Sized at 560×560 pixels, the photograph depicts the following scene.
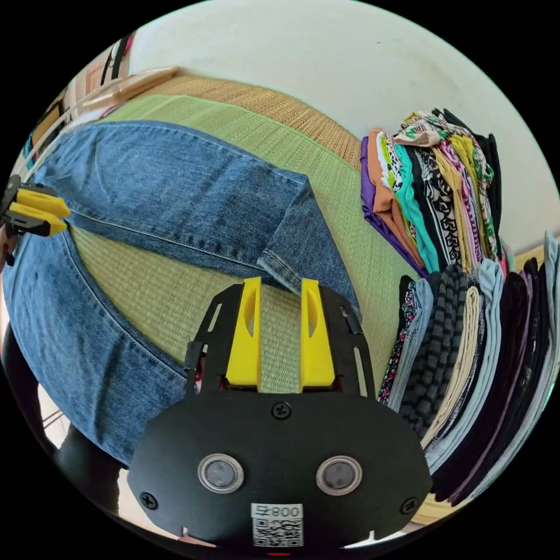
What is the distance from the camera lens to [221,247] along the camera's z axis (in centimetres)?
21.5

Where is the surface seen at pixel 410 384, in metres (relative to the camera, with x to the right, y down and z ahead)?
(0.236, 0.183, 0.211)

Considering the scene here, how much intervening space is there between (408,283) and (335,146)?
17.49 inches

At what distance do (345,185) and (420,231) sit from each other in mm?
210

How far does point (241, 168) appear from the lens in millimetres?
251

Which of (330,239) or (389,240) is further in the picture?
(389,240)

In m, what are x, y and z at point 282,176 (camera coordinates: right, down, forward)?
(-0.001, -0.206, 0.274)

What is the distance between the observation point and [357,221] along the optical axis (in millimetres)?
332

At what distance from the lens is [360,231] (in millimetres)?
327

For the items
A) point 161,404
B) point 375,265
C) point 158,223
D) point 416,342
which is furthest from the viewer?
point 375,265

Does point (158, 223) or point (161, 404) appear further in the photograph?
point (158, 223)

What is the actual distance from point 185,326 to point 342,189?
0.42m

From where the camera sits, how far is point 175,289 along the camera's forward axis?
190 millimetres

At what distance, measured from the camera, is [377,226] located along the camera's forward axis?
13.43 inches

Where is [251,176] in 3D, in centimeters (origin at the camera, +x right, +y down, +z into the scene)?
(-5.5, -19.3, 25.3)

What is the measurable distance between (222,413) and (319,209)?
0.31m

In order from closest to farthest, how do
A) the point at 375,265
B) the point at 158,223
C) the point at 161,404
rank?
the point at 161,404, the point at 158,223, the point at 375,265

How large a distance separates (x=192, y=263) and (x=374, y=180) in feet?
1.38

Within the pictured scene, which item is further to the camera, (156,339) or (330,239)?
(330,239)

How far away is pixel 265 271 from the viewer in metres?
0.23

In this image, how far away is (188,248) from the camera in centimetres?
19.9

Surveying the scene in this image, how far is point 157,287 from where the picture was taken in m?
0.18

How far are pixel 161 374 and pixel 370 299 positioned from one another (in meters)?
0.36
